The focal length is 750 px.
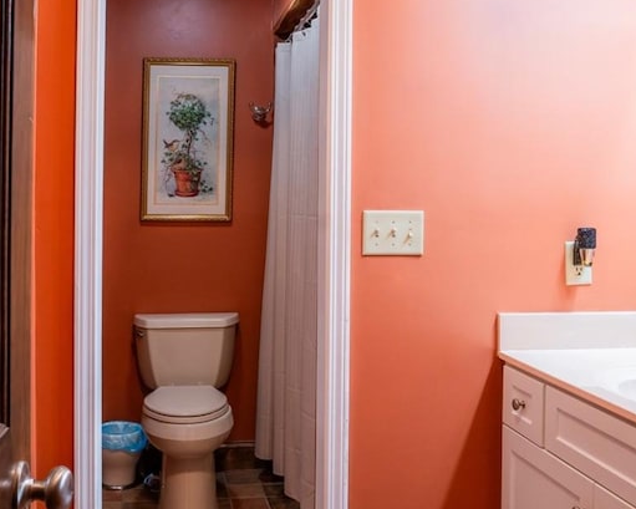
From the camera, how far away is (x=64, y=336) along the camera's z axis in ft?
6.17

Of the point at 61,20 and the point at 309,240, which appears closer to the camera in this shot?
the point at 61,20

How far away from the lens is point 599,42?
2134 millimetres

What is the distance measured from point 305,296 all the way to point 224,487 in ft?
3.56

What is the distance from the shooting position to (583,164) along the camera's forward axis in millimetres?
2145

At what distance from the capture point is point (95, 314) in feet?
6.26

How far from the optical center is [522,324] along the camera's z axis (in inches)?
82.7

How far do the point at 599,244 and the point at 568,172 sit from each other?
23 cm

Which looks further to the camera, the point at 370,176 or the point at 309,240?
the point at 309,240

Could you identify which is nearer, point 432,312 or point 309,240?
point 432,312

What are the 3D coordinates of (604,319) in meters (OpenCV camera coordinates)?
(0.83, 0.19, 2.16)

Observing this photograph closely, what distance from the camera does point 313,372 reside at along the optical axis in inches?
98.5

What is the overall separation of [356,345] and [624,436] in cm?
75

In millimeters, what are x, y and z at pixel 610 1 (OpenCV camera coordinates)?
(841, -726, 2133)

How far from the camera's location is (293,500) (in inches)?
124

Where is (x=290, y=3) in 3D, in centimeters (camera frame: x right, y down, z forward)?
(-11, -105, 313)

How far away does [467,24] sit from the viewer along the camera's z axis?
2.06m

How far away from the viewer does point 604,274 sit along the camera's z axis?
7.09ft

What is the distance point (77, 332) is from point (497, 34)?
4.54 ft

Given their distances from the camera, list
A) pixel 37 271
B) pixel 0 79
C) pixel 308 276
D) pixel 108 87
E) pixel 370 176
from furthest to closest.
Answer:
pixel 108 87, pixel 308 276, pixel 370 176, pixel 37 271, pixel 0 79

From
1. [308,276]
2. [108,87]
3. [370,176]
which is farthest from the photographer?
[108,87]

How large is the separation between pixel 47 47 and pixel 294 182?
4.85 feet

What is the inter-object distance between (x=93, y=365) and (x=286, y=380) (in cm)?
128
